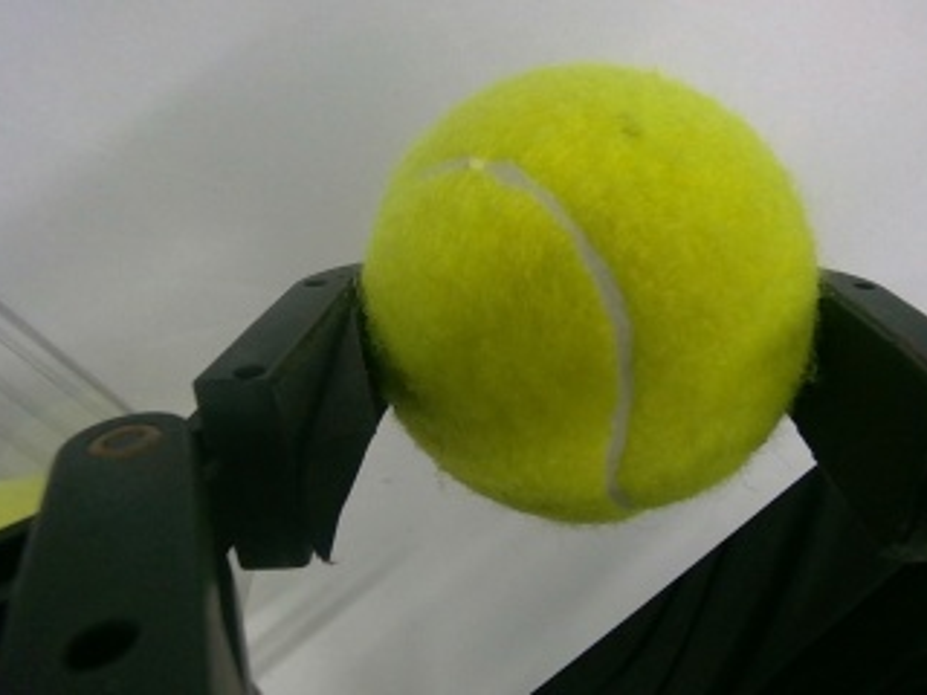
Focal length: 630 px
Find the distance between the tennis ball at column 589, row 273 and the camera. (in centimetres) 8.1cm.
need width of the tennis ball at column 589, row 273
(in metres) 0.069m.
